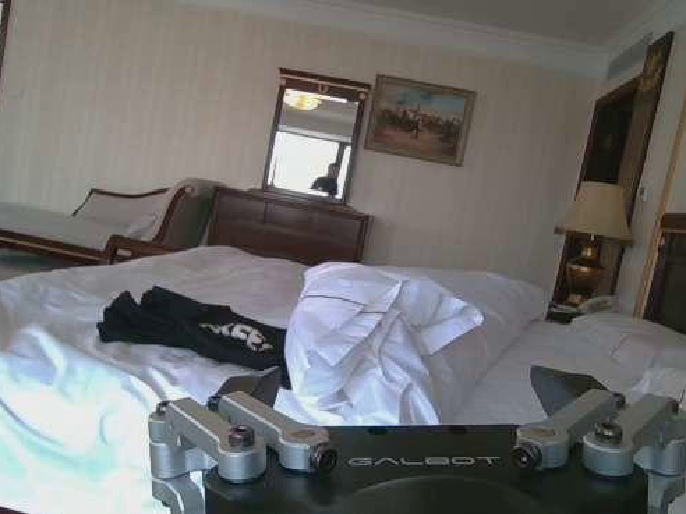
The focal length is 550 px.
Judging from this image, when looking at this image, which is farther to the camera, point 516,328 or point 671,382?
point 516,328

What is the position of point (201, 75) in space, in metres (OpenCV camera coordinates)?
(-1.091, -1.407, 4.314)

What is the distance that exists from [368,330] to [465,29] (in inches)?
150.79

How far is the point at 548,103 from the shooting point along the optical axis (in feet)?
13.348

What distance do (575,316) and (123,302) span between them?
2134mm

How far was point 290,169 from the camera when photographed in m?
4.287

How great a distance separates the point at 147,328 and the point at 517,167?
3.615 m

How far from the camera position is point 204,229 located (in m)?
4.168

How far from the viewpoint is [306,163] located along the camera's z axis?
4273 millimetres

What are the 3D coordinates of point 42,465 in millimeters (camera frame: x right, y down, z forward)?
(-435, 304, 824)

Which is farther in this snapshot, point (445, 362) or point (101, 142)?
point (101, 142)

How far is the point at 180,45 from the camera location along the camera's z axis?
4.308 meters

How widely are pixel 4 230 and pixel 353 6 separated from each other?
2919 mm

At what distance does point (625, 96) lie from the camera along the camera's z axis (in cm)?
344.6

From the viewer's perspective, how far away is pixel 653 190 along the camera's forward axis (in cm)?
277.8

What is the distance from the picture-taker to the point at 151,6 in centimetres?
430.2

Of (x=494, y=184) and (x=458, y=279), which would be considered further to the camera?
(x=494, y=184)

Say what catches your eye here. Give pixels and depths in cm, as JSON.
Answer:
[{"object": "T-shirt", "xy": [194, 325], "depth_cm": 109.2}]
